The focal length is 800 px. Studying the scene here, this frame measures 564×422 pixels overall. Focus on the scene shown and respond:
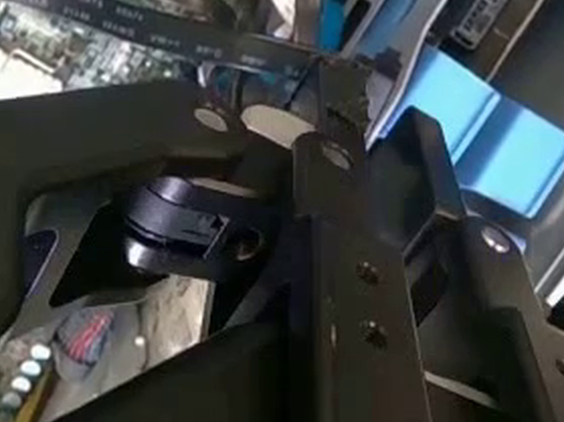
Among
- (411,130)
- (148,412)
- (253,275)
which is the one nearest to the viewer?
(148,412)

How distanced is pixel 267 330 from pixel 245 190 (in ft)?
0.080

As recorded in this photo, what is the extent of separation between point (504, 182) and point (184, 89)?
0.411ft

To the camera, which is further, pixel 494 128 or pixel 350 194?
pixel 494 128

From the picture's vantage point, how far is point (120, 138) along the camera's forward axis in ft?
0.320

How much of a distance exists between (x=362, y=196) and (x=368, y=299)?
2.6 cm

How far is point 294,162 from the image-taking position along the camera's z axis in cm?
11.4

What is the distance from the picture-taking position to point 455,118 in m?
0.204

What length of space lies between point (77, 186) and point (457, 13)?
140mm

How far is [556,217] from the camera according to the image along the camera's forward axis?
9.12 inches

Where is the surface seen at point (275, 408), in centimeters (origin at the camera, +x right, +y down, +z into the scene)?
(0.0, 1.9, 8.0)

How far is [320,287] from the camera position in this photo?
87mm

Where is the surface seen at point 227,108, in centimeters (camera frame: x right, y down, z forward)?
(-0.8, -1.5, 11.7)

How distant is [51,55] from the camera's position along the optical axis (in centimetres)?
30.7

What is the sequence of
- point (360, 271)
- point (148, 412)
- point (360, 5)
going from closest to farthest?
point (148, 412) → point (360, 271) → point (360, 5)

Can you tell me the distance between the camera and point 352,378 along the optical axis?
76 mm

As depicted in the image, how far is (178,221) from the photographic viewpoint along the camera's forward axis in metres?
0.105

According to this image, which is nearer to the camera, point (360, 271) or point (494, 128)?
point (360, 271)

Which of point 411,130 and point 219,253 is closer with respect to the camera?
point 219,253

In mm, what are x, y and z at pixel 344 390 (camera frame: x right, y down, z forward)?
(6, 16, 74)

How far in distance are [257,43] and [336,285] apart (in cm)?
7.8

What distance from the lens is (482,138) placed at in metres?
0.217
